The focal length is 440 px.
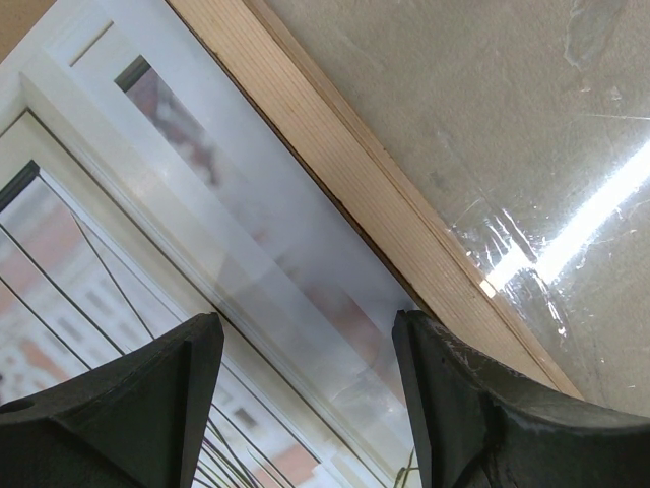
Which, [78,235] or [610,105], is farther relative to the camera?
[78,235]

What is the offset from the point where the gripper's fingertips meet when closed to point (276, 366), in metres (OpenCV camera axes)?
(-0.013, 0.018, 0.012)

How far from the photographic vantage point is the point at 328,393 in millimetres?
161

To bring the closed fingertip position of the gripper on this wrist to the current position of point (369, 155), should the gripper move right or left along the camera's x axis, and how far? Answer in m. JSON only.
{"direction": "right", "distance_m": 0.019}

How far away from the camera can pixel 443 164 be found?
0.456 feet

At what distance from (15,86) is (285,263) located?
10.3 centimetres

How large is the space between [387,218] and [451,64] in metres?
0.050

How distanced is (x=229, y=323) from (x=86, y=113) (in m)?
0.083

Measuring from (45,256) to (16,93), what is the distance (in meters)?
0.055

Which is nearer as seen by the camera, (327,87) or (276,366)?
(327,87)

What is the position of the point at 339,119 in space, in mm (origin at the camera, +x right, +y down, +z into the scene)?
(5, -38, 133)

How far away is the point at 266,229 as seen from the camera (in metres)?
0.145

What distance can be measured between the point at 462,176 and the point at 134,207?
10.9 centimetres

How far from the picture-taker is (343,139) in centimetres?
13.4

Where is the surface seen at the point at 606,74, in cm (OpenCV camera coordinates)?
(8.5, -5.1, 12.9)

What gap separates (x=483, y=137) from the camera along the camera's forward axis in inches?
5.36

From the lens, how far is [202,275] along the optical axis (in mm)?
152

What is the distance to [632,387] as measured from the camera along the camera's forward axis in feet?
0.504

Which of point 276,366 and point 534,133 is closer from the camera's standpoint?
point 534,133

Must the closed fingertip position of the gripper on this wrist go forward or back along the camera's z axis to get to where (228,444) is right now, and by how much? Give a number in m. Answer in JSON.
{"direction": "forward", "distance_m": 0.023}

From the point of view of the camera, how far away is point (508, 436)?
0.210 feet

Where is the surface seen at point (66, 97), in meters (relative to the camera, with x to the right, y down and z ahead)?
(-0.082, -0.047, 0.140)

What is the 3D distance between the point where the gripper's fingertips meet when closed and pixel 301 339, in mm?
11

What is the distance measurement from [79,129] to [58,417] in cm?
10.8

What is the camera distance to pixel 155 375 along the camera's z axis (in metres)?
0.096
